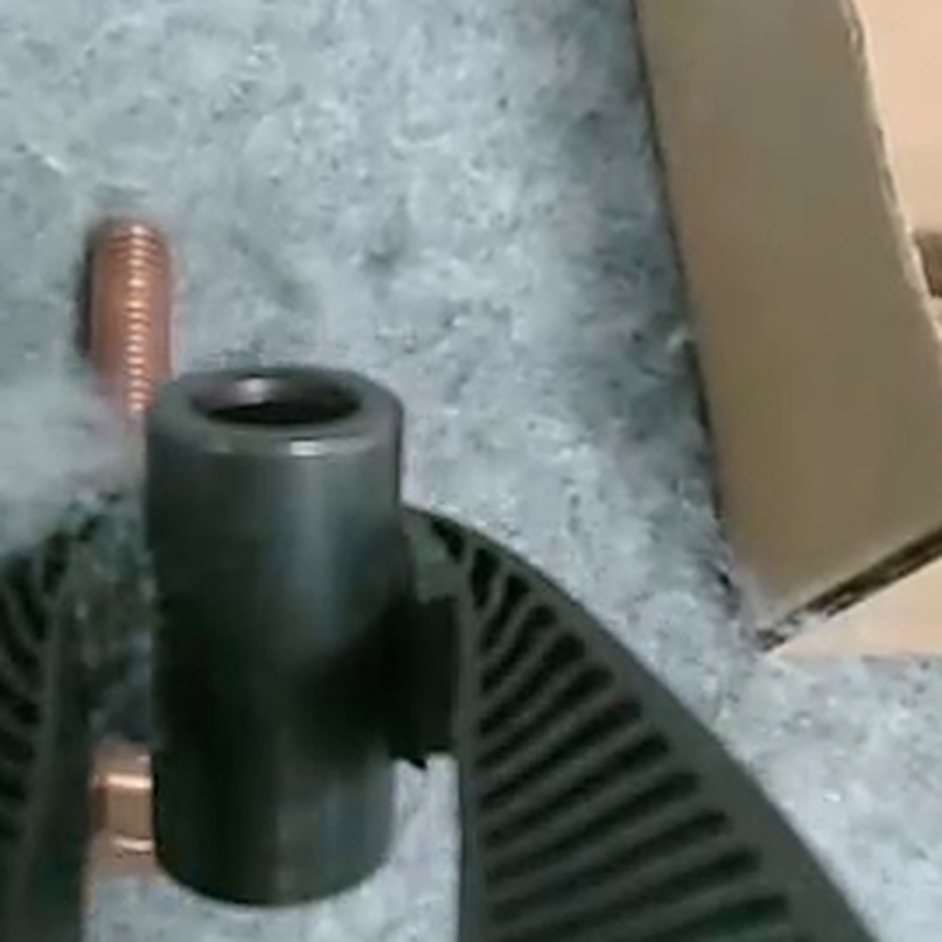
Prompt: Estimate the distance that separates the sleeve at (x=271, y=453) and the box at (x=740, y=103).
Response: About 10.8 cm.

Prompt: What's the grasp width for the sleeve at (x=271, y=453)?
Response: About 1.7 cm.

Prompt: I need the length of the sleeve at (x=271, y=453).
Response: About 3.9 cm.

